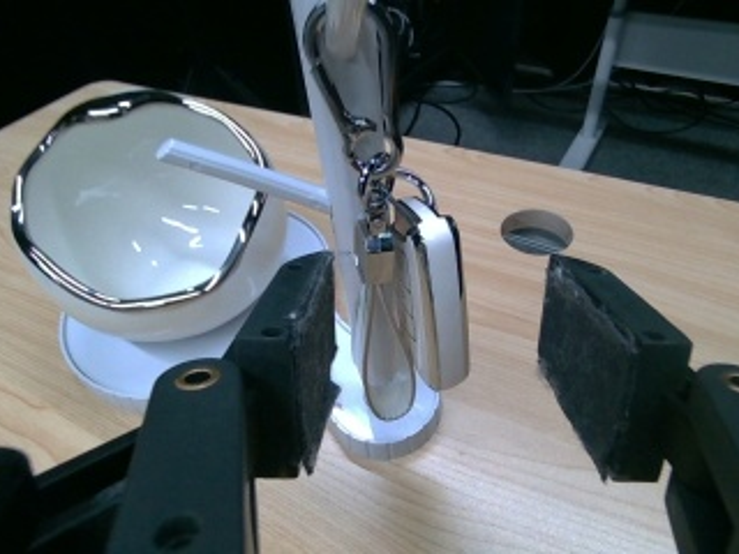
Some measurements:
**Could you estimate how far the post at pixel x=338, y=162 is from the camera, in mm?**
145 millimeters

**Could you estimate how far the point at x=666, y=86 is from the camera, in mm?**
1713 millimeters

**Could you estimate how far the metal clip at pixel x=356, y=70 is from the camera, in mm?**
125 millimeters

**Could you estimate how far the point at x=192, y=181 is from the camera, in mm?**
313 millimeters

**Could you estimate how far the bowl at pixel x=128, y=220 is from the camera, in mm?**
305 millimeters

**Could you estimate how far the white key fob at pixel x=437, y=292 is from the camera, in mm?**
148 millimeters

